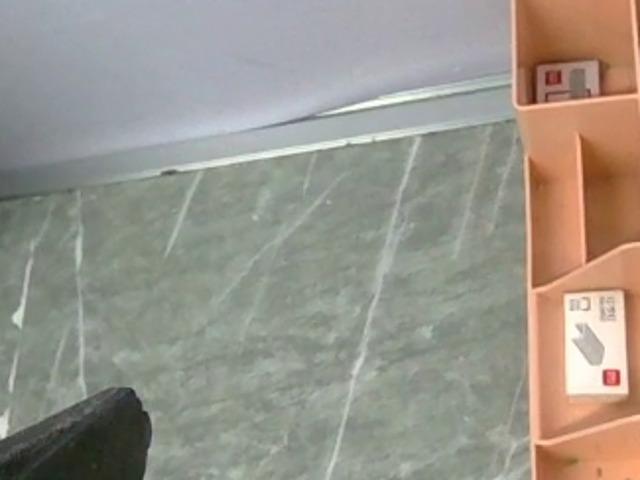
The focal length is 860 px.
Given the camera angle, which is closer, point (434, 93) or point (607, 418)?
point (607, 418)

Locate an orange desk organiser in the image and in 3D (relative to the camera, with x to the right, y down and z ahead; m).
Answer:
[601,427], at (0.125, 0.083, 0.363)

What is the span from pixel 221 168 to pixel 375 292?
14.7 cm

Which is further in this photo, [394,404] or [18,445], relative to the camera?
[394,404]

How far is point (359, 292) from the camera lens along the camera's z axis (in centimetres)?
51.3

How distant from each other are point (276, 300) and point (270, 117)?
0.135m

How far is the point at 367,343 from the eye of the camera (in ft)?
1.633

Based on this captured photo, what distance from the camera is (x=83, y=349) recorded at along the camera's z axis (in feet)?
1.848

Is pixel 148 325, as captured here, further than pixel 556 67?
Yes

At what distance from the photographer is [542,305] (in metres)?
0.431

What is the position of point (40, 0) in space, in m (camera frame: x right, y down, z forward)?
(-0.153, -0.131, 0.507)

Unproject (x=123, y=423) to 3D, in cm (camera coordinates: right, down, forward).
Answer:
(-3.1, 3.0, 14.1)

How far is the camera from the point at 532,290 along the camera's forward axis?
1.419 feet

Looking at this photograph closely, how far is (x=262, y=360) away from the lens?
0.516 metres

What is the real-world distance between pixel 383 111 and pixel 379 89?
1.6 centimetres

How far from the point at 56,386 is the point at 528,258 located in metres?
0.311

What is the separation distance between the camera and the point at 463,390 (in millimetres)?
466

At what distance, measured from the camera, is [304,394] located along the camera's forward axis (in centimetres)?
49.7
